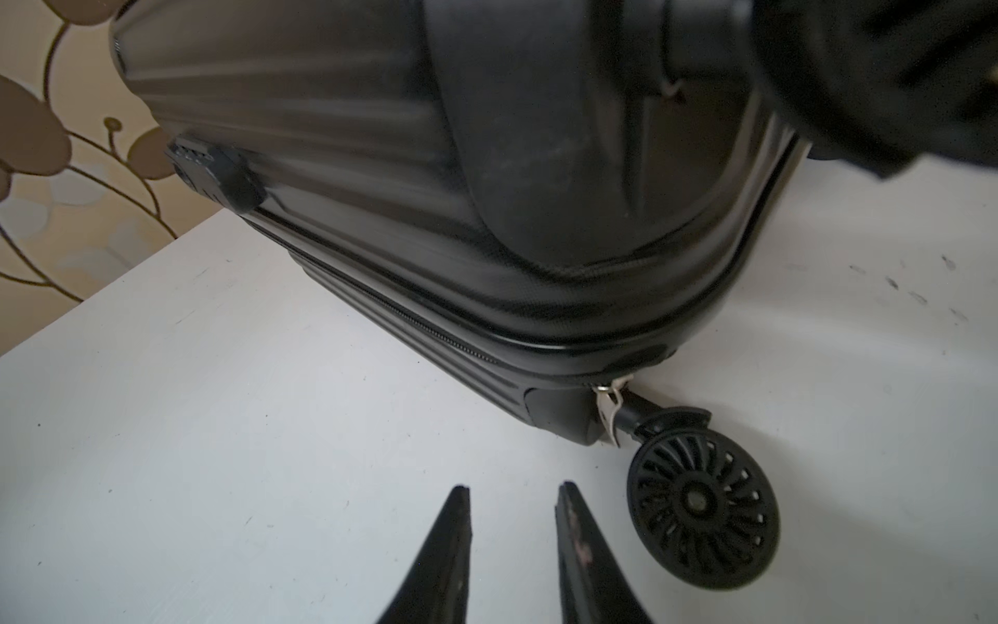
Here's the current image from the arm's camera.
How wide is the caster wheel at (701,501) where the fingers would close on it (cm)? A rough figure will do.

approximately 6 cm

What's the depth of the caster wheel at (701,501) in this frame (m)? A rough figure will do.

approximately 0.15 m

